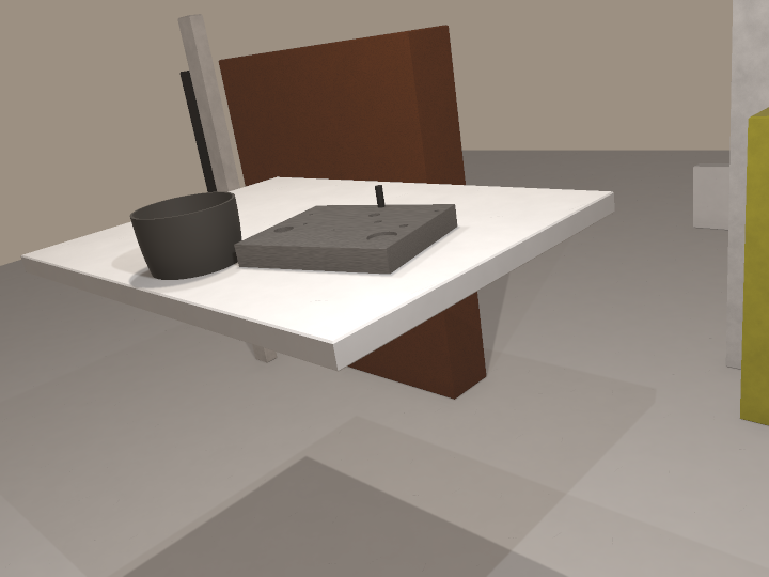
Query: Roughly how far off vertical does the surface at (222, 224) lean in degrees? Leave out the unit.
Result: 3
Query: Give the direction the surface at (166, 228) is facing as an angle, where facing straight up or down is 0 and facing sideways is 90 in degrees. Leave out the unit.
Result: 89
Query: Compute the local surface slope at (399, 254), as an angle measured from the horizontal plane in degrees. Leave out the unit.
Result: 90
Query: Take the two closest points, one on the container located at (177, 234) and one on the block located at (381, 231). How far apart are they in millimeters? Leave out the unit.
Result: 11
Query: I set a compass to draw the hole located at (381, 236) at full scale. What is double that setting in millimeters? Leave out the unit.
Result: 35
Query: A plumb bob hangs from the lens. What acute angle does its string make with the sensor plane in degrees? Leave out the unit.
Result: 20
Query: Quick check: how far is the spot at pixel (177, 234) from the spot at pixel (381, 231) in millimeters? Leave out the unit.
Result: 241
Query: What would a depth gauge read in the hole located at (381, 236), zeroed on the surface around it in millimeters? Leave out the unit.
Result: 4
